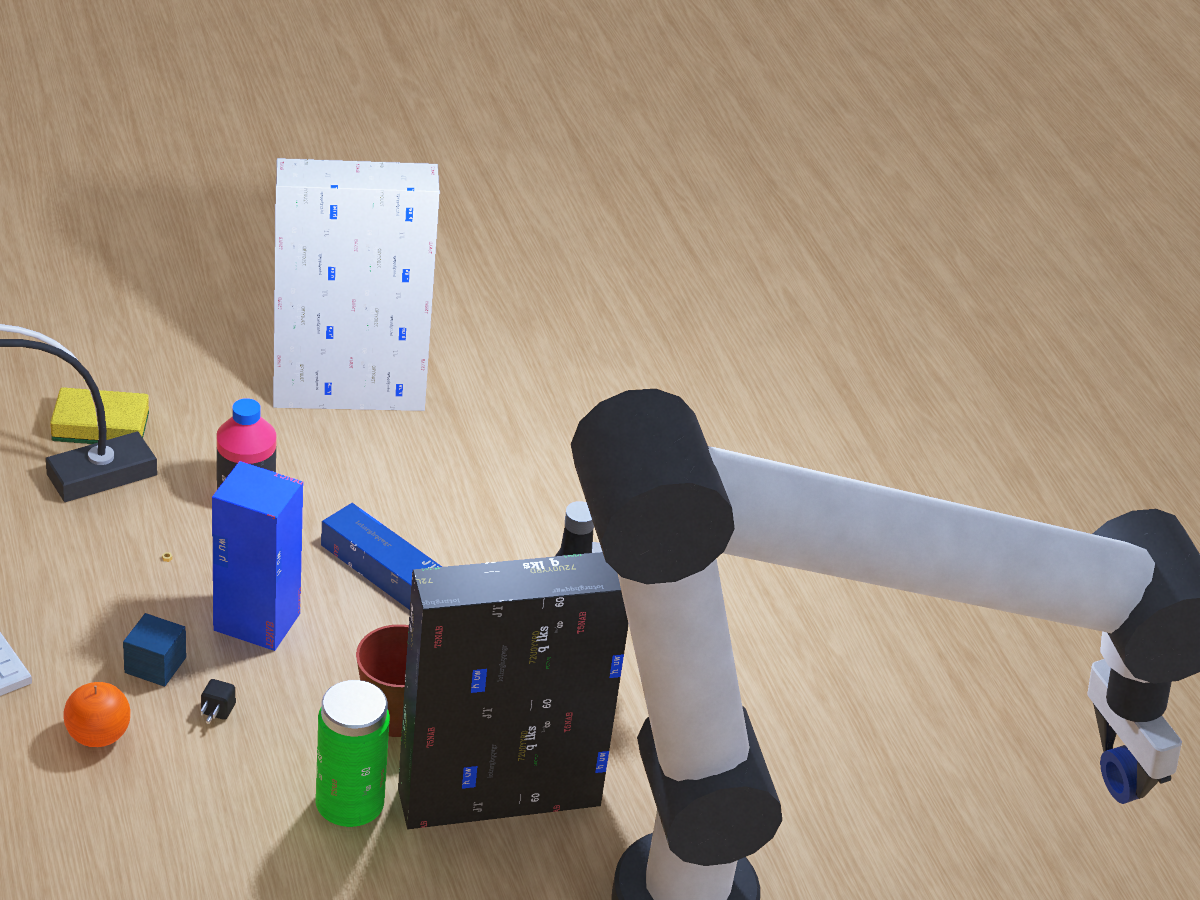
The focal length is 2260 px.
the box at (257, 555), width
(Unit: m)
approx. 0.09 m
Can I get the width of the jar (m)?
approx. 0.06 m
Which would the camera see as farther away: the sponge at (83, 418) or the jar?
the sponge
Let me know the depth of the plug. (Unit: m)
approx. 2.26 m
